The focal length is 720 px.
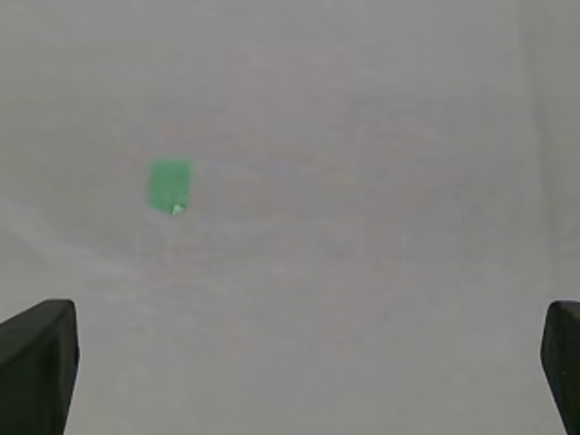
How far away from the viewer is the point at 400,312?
1.020ft

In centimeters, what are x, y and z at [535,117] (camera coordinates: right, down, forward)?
(11.8, -4.8, 35.2)

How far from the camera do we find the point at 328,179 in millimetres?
336

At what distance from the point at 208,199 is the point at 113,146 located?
5.5 centimetres

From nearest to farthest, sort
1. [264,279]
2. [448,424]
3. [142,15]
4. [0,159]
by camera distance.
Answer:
[448,424] → [264,279] → [0,159] → [142,15]

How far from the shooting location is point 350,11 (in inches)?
14.77

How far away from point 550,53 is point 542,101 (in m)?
0.029

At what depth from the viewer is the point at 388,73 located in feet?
1.181

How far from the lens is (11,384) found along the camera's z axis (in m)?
0.080

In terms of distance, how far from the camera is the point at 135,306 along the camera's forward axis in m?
0.308

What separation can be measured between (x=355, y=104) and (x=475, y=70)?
6.4 cm

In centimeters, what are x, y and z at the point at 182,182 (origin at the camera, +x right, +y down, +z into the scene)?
(-5.1, -1.6, 33.3)

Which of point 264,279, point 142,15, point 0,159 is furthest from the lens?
point 142,15

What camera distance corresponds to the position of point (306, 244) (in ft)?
1.057

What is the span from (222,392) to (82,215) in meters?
0.105

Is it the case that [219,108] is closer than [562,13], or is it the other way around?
[219,108]

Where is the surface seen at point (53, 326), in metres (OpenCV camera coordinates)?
(-0.031, 0.014, 0.092)

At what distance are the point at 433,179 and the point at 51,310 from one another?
0.261m

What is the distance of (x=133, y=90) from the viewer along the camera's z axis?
13.90 inches

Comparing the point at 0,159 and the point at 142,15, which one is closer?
the point at 0,159

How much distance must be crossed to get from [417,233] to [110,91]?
0.165 metres

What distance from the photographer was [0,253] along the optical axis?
0.317 meters

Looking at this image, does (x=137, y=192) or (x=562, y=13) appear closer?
(x=137, y=192)
